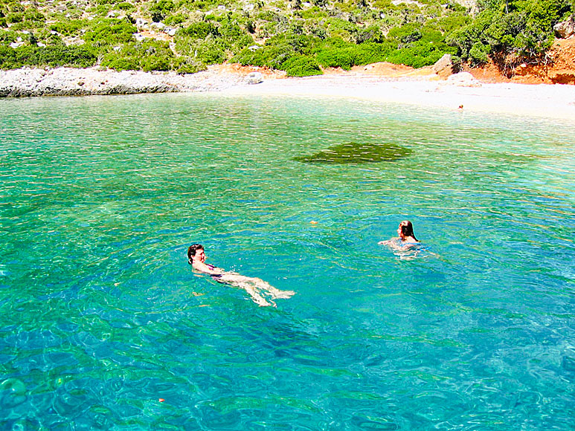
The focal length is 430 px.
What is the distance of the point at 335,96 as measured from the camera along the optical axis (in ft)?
163

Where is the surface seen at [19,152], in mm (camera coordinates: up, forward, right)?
(3135, 21452, -13362)

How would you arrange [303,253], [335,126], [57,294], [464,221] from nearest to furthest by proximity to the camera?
1. [57,294]
2. [303,253]
3. [464,221]
4. [335,126]

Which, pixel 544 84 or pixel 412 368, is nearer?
pixel 412 368

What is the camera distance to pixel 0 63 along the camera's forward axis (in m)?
65.1

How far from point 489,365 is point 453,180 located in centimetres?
1101

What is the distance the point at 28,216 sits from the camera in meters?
12.6

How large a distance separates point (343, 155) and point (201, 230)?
11.0 metres

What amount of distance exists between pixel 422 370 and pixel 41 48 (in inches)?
3197

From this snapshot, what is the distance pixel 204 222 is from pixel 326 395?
7174 mm

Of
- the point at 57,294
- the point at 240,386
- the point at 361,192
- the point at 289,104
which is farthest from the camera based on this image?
the point at 289,104

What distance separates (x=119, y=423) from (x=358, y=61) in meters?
64.3

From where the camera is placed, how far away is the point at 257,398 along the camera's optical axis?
5.82 metres

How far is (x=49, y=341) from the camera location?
700 centimetres

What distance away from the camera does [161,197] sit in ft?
47.3

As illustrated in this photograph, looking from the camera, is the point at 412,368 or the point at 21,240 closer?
the point at 412,368

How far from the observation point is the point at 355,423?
5372 millimetres

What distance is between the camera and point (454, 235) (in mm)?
11151

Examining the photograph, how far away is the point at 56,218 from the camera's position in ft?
41.0

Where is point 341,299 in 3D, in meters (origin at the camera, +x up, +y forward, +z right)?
(-1.61, 8.24, 1.04)

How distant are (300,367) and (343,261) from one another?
375 cm

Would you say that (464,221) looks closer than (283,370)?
No

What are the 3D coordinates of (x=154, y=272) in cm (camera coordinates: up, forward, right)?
(-122, 923, -285)
